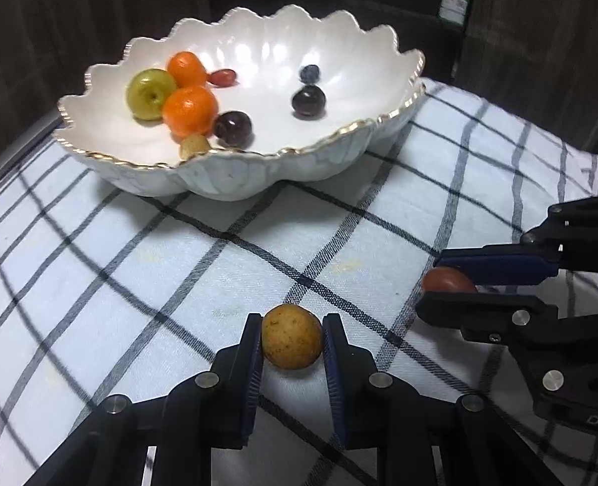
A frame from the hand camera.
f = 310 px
i need the depth for the green fruit at (149, 94)
No need to be exact. -> Roughly 212 millimetres.
i need the depth for the small red fruit at (224, 78)
No need to be exact. -> Roughly 261 millimetres.
i need the depth for the round yellow-brown fruit at (292, 343)
No need to be exact. -> Roughly 102 millimetres.
i need the depth for the blueberry at (309, 74)
No need to be exact. -> Roughly 262 millimetres.
i need the depth for the white scalloped bowl at (247, 175)
No need to be exact. -> Roughly 133 millimetres.
